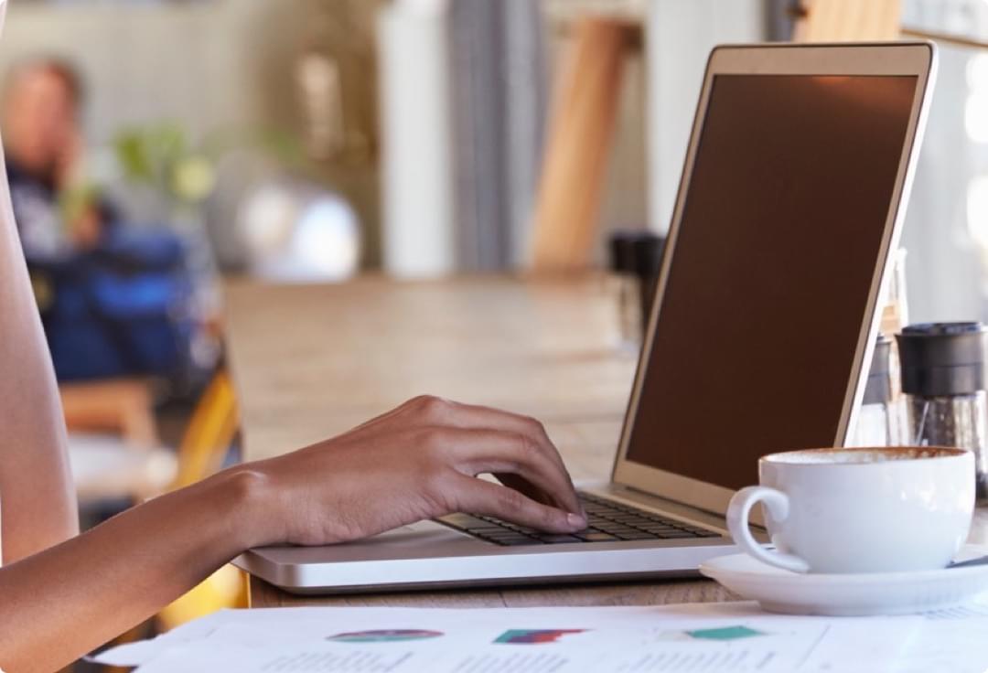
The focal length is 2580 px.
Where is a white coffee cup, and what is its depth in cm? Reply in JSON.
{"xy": [860, 508], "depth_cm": 102.9}
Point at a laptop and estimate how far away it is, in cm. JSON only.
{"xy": [714, 329], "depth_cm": 135.2}
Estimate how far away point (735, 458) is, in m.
1.301
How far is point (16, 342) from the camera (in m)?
1.543
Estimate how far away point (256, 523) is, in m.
1.181
